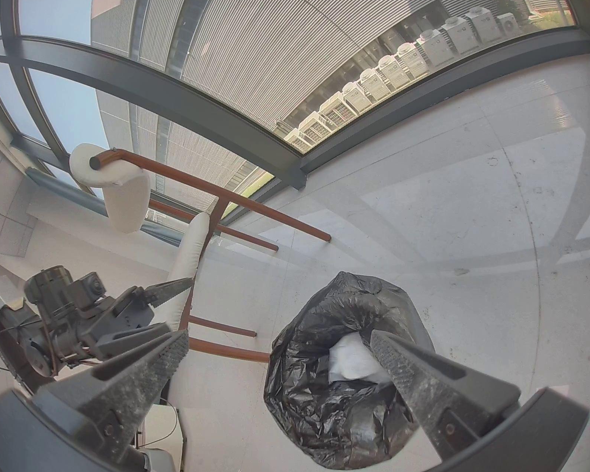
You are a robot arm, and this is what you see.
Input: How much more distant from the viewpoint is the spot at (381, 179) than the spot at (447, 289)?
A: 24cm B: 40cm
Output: A
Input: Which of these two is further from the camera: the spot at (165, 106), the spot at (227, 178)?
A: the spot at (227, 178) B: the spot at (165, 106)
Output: A
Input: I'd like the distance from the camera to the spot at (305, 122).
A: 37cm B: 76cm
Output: B
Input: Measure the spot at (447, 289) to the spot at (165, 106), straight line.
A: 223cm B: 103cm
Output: B
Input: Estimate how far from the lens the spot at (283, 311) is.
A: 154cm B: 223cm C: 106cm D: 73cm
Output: D
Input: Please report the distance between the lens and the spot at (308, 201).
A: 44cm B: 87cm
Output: B
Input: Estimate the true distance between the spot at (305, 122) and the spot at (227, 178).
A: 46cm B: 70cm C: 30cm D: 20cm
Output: B
